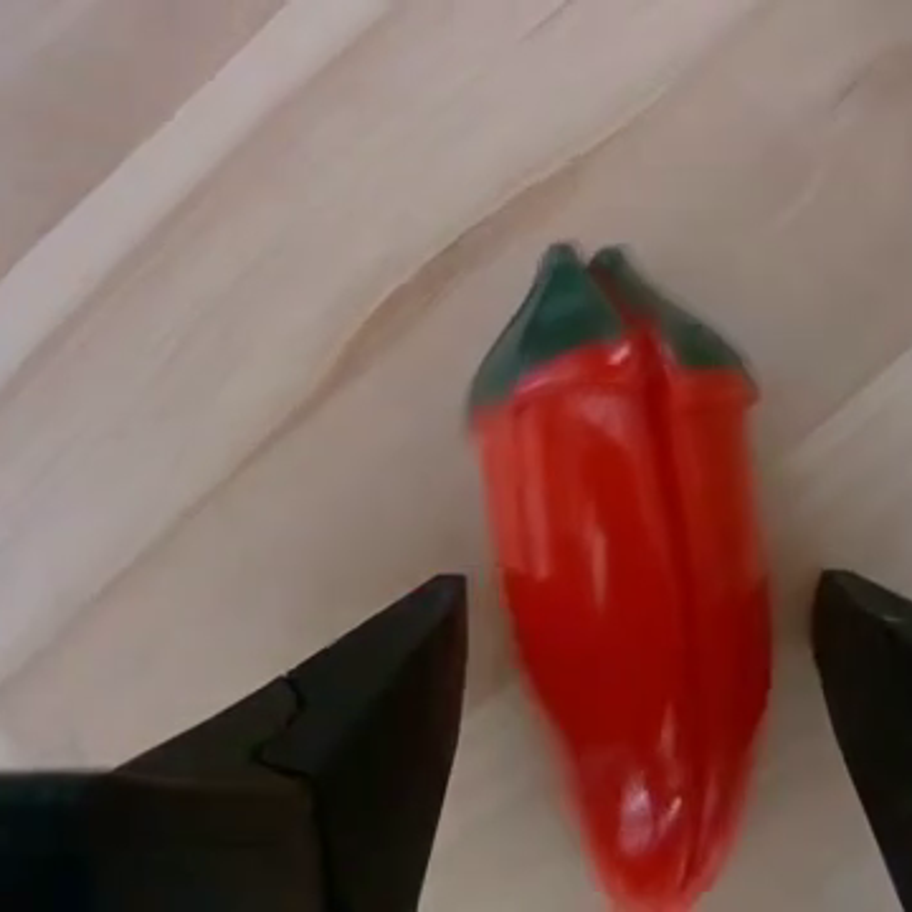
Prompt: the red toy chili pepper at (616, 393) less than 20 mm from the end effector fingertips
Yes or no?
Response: no

